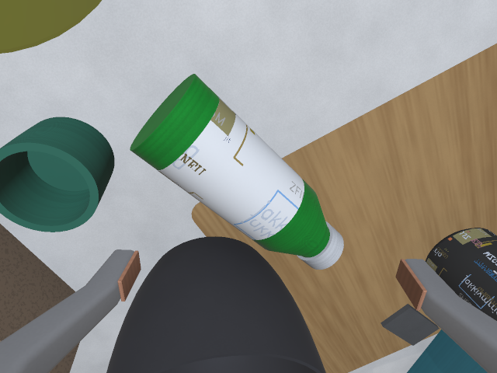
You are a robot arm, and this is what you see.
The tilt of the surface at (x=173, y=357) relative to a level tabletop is 90 deg.
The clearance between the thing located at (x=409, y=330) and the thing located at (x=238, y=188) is 0.150 m.
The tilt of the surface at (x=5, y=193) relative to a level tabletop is 90 deg.
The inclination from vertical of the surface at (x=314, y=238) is 62 deg.
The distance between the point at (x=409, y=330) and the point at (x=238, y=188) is 0.278 m.
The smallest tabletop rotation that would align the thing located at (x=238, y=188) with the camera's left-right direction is 47 deg.
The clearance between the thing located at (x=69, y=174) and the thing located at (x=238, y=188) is 0.018 m.
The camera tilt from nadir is 31 deg.
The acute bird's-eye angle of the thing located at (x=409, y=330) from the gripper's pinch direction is 41 deg.
